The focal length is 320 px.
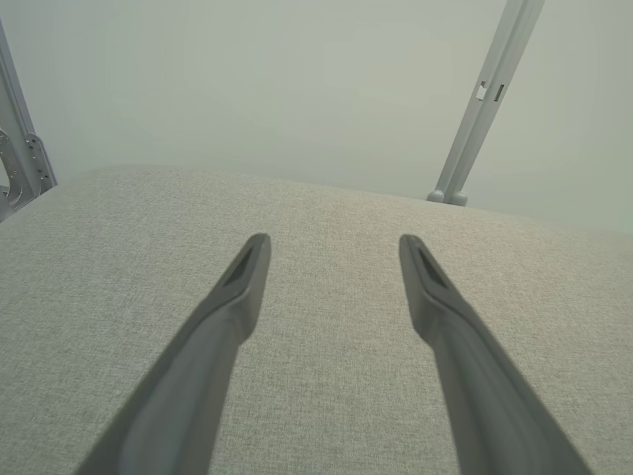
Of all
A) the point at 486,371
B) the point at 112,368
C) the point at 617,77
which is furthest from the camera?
the point at 617,77

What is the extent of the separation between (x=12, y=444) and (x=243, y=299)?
0.198m

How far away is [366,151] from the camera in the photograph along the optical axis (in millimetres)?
657

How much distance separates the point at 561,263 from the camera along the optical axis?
0.367m

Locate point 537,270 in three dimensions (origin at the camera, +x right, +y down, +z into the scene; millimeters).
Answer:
(246, 37, 347)

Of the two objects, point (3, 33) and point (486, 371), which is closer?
point (486, 371)

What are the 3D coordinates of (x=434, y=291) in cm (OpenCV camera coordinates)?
(3.2, 1.5, 8.6)

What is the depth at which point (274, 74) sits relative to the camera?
1.833 ft

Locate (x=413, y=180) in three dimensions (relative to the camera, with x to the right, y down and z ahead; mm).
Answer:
(215, -127, 701)

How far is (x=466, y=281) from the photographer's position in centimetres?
31.6

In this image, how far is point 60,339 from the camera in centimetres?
22.1

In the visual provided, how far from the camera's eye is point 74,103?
0.605 metres

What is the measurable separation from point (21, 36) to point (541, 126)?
3.203 ft

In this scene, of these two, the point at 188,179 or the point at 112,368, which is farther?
the point at 188,179

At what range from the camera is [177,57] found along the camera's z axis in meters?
0.547

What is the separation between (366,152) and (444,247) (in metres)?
0.360

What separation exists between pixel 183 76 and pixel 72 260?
1.406ft

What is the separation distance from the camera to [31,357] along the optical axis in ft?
0.682

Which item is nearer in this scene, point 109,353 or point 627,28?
point 109,353

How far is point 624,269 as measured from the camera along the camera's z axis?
0.381 m

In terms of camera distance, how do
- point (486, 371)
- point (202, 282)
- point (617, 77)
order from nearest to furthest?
point (486, 371) < point (202, 282) < point (617, 77)

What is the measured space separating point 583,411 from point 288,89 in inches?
23.12

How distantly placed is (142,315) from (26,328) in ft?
0.255
